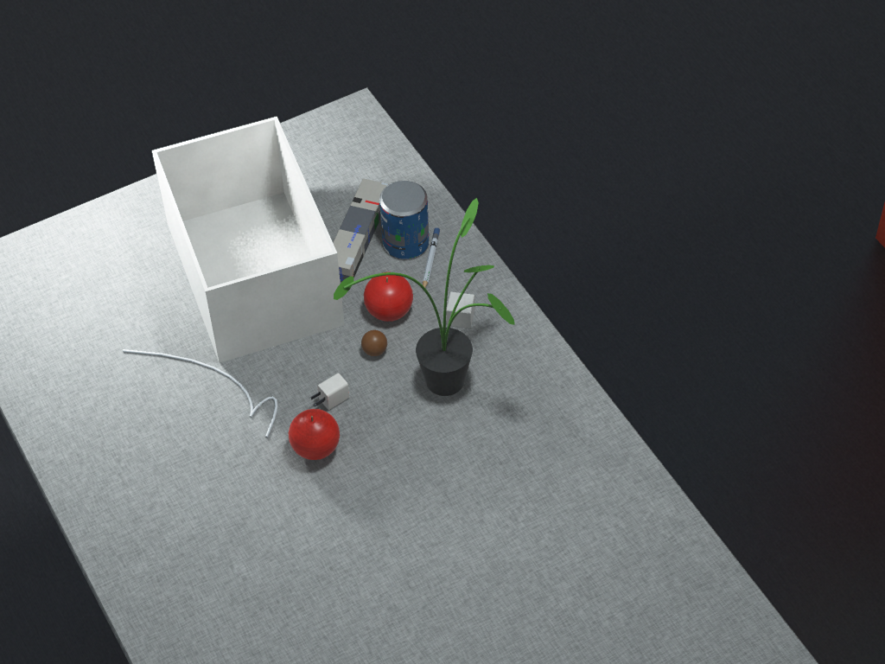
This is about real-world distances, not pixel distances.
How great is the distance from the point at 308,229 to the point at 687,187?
133.9cm

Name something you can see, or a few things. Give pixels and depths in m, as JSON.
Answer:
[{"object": "cube", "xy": [465, 315], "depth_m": 2.722}, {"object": "can", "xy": [404, 220], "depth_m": 2.756}]

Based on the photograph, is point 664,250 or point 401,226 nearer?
point 401,226

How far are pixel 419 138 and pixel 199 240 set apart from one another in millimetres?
1215

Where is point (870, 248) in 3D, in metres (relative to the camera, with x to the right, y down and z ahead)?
(0.899, -0.175, 3.772)

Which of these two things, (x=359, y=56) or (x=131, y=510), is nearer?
(x=131, y=510)

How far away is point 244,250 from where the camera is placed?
2.85 meters

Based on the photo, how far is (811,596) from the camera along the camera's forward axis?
3.26 metres

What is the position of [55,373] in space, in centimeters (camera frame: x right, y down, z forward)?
(-58.4, 6.2, 271.0)

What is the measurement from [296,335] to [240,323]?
0.342 feet

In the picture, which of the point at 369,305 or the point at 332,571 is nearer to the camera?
the point at 332,571

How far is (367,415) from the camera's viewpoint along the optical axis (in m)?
2.65

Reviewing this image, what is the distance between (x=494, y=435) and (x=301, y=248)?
47.1cm

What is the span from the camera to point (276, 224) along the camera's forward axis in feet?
9.46

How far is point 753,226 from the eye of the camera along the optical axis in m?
3.81

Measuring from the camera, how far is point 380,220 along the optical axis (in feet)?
9.47

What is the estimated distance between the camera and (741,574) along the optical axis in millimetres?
2471

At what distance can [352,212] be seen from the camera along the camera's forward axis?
2.85 m
